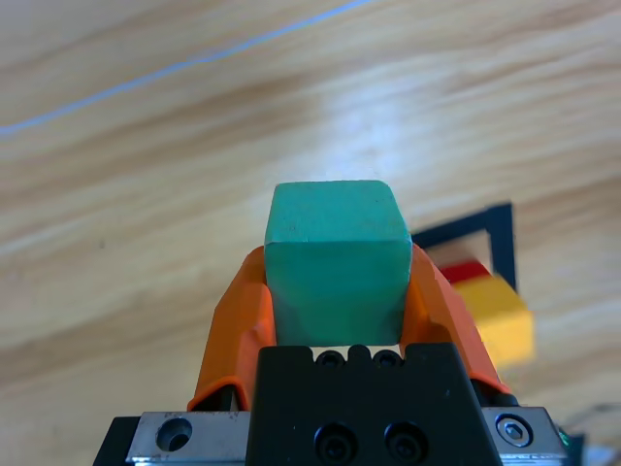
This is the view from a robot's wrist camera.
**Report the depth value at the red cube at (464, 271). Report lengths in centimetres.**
28.4 cm

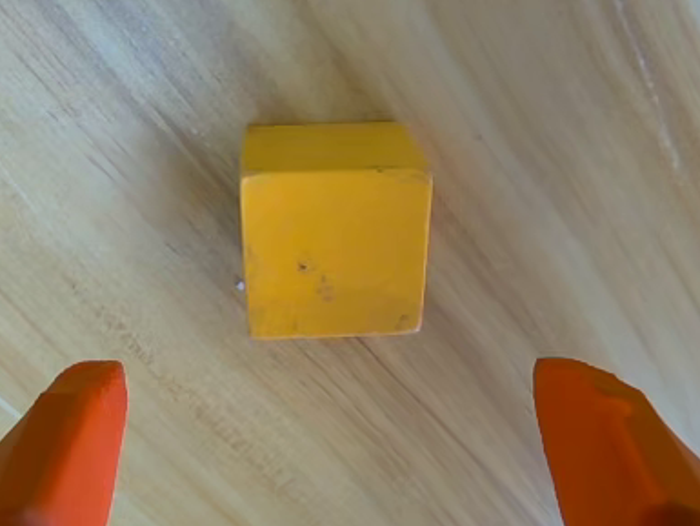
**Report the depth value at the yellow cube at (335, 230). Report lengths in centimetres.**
15.6 cm

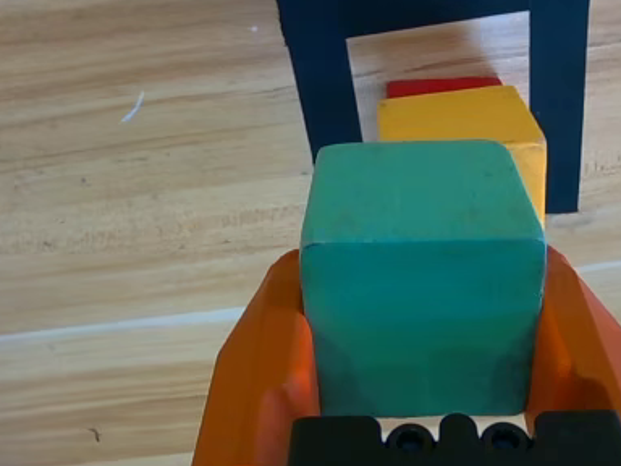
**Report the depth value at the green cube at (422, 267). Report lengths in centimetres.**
10.8 cm

